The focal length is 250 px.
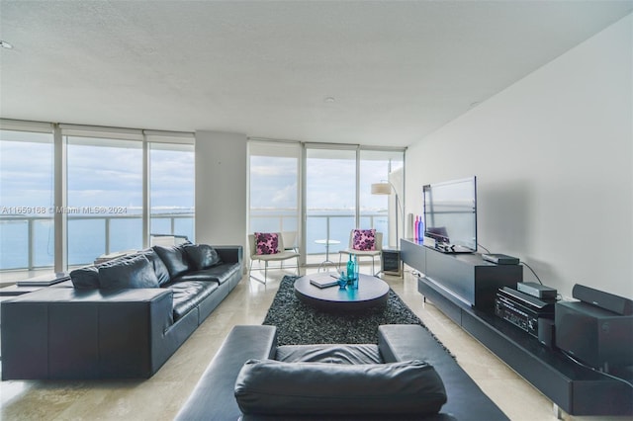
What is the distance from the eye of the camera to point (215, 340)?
7.50 ft

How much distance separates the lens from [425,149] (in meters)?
4.46

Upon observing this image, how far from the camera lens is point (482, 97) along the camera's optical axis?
291cm

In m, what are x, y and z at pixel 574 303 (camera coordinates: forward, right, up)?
(1.57, 1.64, -0.60)

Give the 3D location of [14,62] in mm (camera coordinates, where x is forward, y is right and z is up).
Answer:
(2279, -2792, 1366)

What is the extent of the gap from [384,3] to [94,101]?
3.59 meters

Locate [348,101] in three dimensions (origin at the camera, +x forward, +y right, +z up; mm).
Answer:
(3033, 395, 1344)

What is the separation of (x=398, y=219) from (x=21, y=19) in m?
5.62

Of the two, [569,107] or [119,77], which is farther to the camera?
[119,77]

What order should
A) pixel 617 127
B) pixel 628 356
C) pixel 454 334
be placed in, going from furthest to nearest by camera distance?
pixel 454 334 → pixel 617 127 → pixel 628 356

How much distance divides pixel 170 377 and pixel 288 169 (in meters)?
3.80

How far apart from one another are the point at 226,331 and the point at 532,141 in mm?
3537

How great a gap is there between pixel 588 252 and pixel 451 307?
1.16 metres

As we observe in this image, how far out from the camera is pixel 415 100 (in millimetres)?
3000

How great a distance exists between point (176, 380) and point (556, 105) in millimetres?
3817

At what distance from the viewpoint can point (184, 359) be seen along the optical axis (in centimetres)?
201

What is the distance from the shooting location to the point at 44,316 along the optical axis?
167cm

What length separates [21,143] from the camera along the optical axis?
13.0ft

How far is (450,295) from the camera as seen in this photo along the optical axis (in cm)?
258

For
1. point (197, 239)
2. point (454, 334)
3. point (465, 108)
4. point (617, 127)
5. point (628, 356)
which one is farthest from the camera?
point (197, 239)

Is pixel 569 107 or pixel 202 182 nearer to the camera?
pixel 569 107

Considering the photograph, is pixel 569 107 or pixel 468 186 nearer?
pixel 569 107

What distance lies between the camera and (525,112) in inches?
97.5
